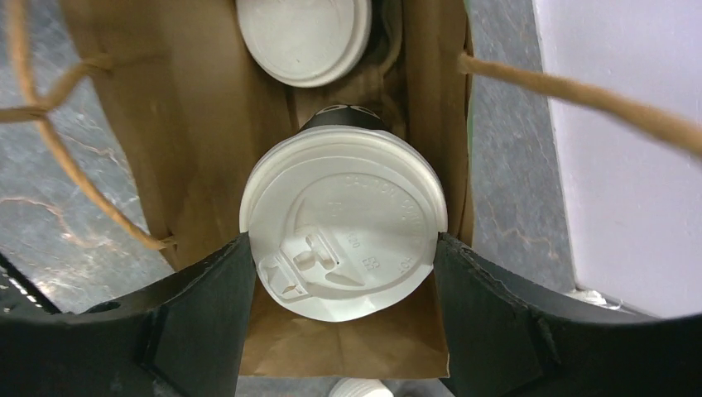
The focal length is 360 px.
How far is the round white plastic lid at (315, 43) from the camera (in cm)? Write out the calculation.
Actual span ≈ 7.8 cm
Edges: (246, 43), (367, 43)
Apparent span = 367 - 246 = 121 px
Depth = focal length * actual span / apparent span = 360 * 7.8 / 121 = 23.2 cm
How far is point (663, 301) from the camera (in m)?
0.662
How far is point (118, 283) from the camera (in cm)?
34.0
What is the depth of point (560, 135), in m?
0.634
